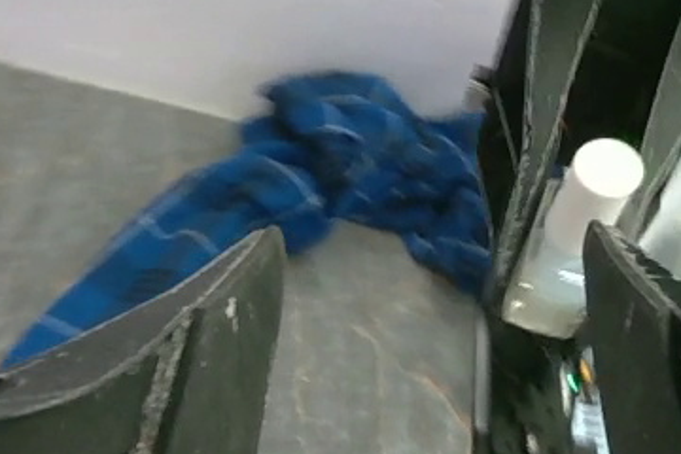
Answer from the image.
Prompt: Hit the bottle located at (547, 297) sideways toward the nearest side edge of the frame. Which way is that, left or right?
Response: right

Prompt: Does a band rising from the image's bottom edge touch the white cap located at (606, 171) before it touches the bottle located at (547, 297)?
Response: no

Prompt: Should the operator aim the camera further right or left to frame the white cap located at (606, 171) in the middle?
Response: right

